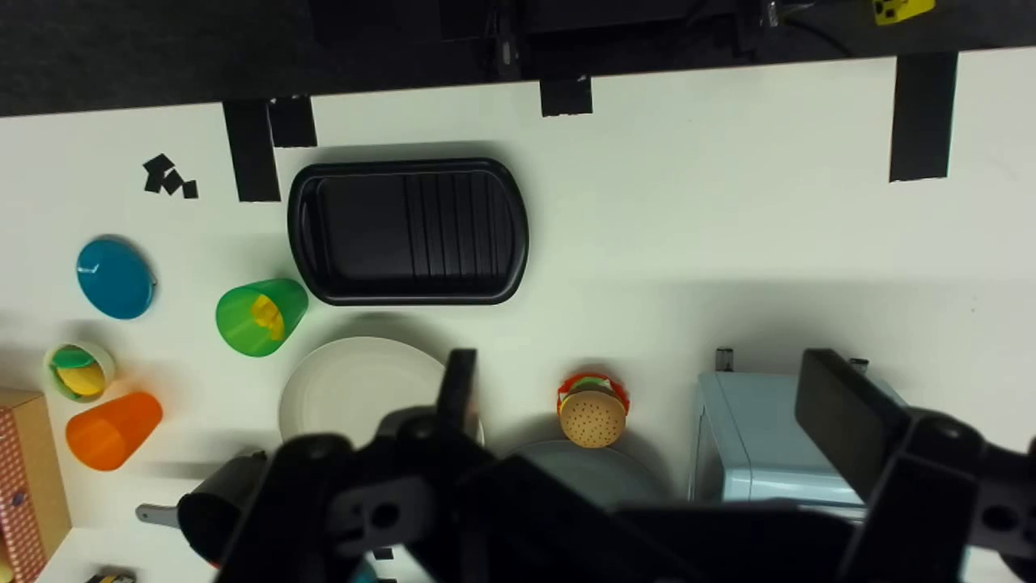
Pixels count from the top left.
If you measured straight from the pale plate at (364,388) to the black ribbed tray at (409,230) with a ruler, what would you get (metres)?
about 0.205 m
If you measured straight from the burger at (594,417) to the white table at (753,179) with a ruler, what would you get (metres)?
about 0.286 m
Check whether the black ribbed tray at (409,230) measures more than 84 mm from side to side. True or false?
true
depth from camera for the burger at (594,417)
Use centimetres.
about 61.9 cm
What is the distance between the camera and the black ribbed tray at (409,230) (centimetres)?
about 63.9 cm
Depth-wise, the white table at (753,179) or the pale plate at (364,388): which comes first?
the white table
